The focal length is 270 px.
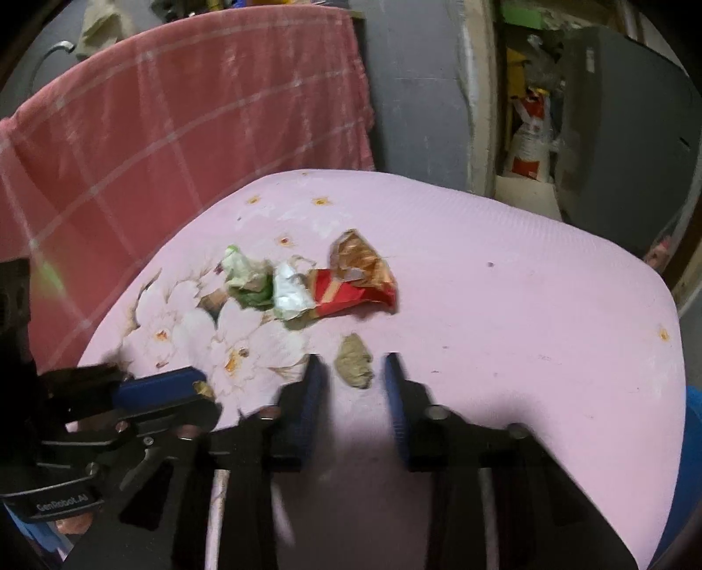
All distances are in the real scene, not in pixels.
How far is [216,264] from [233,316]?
6.0 centimetres

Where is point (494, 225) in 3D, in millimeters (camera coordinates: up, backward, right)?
(47, -167, 104)

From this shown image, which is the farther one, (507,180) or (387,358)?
(507,180)

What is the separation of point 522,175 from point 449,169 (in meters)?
0.94

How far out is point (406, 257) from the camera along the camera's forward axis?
0.528ft

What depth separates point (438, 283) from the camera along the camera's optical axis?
143mm

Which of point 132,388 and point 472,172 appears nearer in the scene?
point 132,388

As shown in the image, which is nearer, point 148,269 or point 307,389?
point 307,389

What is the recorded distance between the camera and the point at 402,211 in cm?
19.3

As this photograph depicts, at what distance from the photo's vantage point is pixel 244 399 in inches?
4.31

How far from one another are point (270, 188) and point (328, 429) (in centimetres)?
21.9

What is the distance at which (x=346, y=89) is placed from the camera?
38.7 cm

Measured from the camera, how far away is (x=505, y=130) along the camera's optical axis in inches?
39.27

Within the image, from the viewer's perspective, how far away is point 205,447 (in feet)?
0.20

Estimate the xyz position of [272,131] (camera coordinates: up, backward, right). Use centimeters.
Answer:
(22.4, -31.8, -10.5)

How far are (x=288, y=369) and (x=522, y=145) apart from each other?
1.49 metres

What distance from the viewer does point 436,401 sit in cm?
10.1

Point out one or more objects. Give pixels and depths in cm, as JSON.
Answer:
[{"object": "crumpled wrappers", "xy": [307, 285], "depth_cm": 14.2}]
